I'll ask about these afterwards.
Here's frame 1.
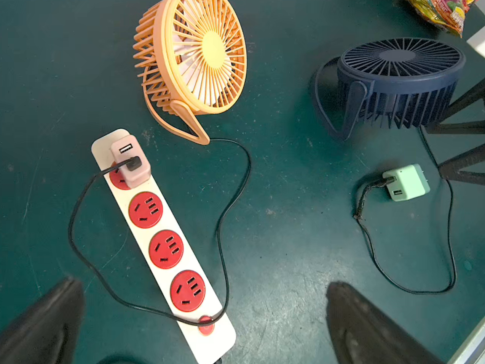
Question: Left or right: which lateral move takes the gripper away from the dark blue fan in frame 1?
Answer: left

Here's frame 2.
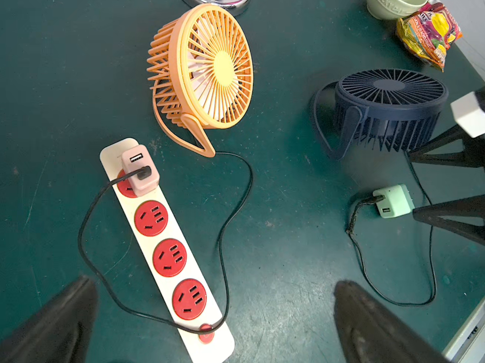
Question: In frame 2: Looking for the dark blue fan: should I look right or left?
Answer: right

